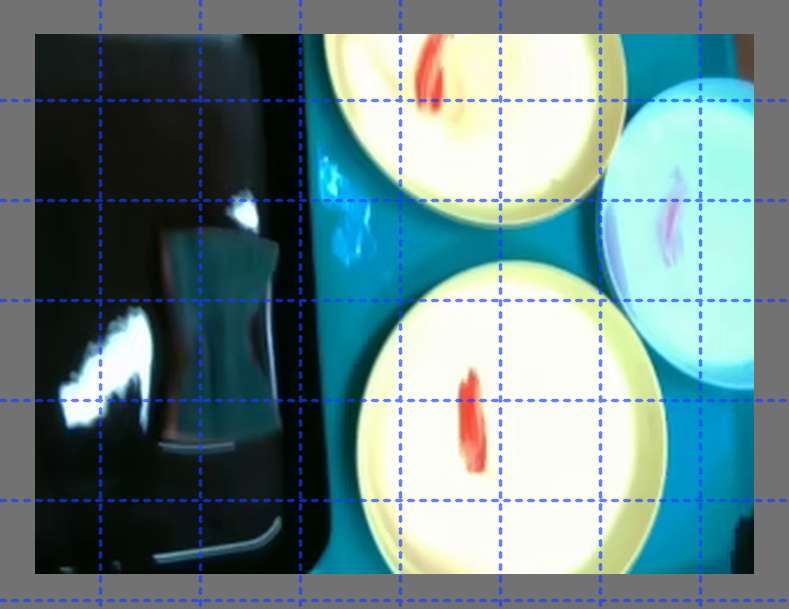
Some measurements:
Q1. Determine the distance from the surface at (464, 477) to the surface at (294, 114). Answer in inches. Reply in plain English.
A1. The distance separating the surface at (464, 477) and the surface at (294, 114) is roughly 8.0 inches.

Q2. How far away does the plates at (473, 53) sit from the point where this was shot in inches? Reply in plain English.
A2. Along the camera's viewing axis, the plates at (473, 53) are 16.5 inches out.

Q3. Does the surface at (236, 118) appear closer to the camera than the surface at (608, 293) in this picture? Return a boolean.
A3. true

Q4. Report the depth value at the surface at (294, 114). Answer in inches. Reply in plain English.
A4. In this image, the depth of the surface at (294, 114) is roughly 13.9 inches.

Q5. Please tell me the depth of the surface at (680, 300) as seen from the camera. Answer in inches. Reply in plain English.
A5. The image puts the surface at (680, 300) at a depth of 18.2 inches.

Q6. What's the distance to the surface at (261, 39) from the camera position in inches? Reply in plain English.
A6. The surface at (261, 39) appears at a camera distance of 14.4 inches.

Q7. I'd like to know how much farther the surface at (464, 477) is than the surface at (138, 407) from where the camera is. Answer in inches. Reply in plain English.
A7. From the camera, the surface at (464, 477) is more distant than the surface at (138, 407) by 2.4 inches.

